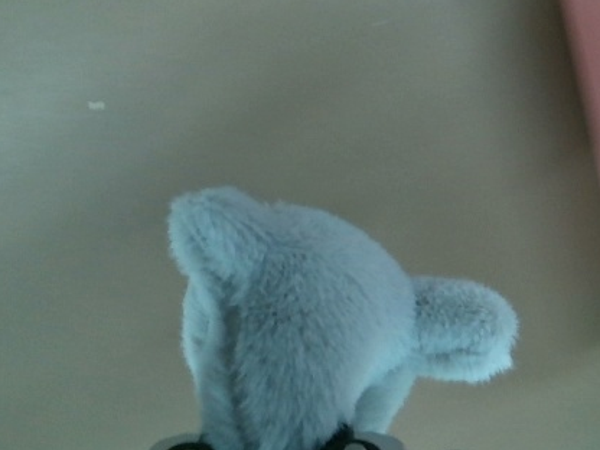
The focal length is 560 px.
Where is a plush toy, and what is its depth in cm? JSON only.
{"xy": [312, 335], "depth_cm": 13.9}
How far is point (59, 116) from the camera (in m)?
0.361
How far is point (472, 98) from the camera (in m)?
0.342
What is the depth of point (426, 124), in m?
0.351
